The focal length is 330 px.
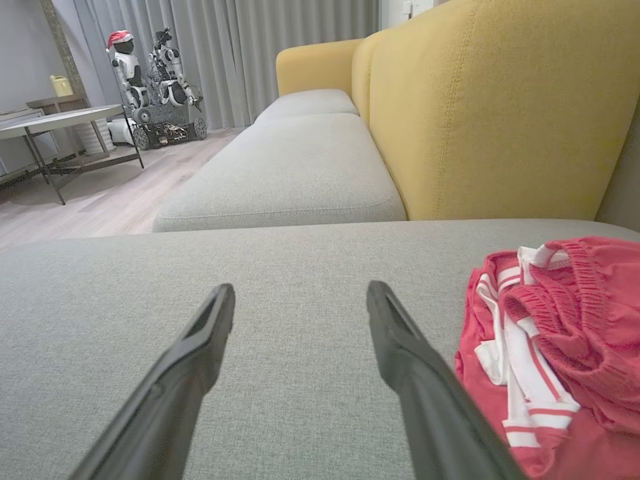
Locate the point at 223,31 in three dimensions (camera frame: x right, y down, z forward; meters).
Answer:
(-0.970, -2.076, 3.345)

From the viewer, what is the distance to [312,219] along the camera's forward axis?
2.181 feet

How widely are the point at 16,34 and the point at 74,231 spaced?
2211 millimetres

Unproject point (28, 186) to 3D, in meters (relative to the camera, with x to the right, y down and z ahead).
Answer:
(-2.227, -0.419, 2.344)

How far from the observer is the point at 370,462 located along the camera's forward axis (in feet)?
0.653

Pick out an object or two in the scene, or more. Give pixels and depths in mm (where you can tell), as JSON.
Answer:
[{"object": "garment", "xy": [603, 347], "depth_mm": 196}, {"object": "ribbed elastic band", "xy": [555, 313]}]

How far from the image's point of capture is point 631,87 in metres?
0.500

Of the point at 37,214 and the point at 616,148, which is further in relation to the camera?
the point at 37,214

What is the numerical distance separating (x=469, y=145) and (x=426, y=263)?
271mm

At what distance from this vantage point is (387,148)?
3.224 feet

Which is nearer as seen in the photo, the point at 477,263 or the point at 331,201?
the point at 477,263

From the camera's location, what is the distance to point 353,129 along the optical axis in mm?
1219

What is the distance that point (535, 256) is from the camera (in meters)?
0.281

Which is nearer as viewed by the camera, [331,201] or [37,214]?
[331,201]

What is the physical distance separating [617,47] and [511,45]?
14.4cm

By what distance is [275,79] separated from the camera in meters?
3.544

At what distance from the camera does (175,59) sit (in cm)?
308.0

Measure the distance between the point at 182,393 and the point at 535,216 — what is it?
2.189ft
